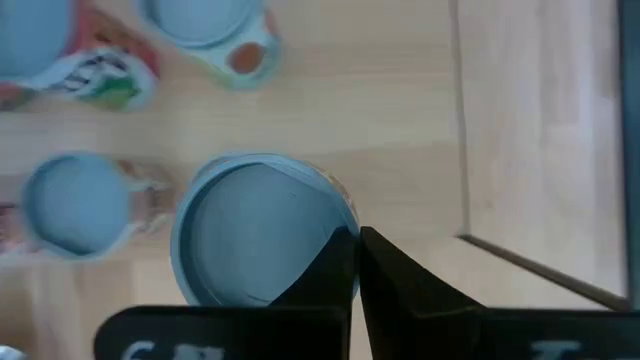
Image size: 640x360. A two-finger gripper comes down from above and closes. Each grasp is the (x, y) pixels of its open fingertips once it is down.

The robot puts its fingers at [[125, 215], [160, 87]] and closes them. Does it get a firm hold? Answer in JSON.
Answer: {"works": false, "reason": "finger_hits_object"}

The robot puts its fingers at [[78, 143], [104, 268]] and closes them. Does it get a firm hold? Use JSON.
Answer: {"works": true}

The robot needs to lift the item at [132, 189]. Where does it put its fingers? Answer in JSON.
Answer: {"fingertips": [[103, 140], [119, 266]]}

